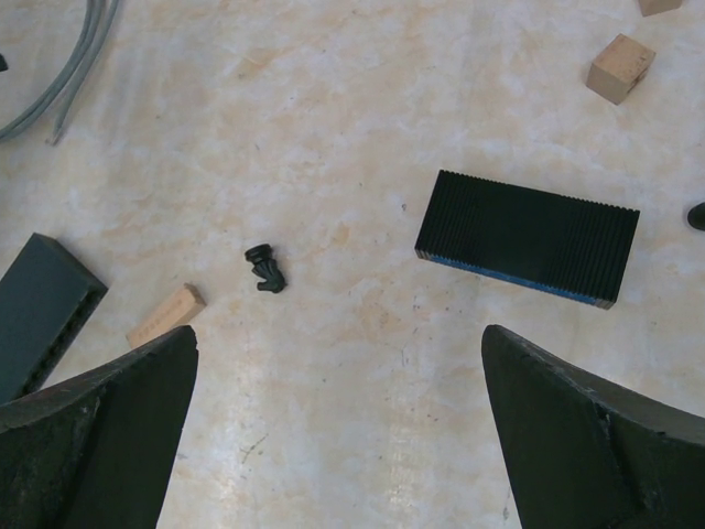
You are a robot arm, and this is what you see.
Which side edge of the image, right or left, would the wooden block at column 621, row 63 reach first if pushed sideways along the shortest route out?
right
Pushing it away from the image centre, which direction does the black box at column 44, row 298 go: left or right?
left
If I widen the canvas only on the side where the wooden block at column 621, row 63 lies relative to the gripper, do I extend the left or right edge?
right
